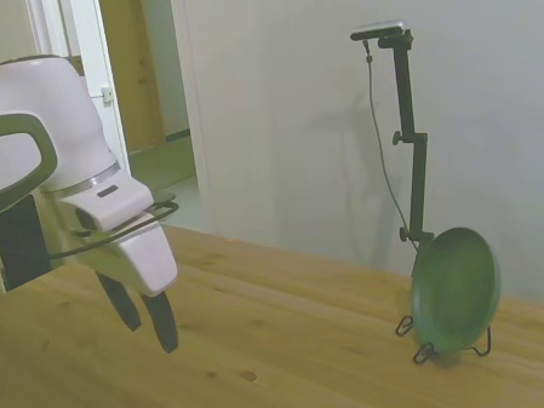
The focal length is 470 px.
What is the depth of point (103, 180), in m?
0.48
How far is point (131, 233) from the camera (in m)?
0.45
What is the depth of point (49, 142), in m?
0.44
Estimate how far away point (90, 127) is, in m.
0.47
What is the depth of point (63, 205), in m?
0.47
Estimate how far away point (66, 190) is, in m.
0.47
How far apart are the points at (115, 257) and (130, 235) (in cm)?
5.6
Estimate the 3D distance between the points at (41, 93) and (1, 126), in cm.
5.3
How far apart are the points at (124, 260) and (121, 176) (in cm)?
8.7
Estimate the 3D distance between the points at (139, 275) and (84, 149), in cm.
13.6
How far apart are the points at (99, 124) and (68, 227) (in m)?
0.11
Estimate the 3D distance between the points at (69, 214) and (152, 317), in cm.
14.3
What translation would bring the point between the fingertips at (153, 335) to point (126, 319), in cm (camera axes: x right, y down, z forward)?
-3.7, -1.4, 2.2
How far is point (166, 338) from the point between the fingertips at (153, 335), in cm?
5.4
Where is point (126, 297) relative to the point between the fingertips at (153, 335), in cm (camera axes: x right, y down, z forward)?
-3.7, -4.1, 2.1
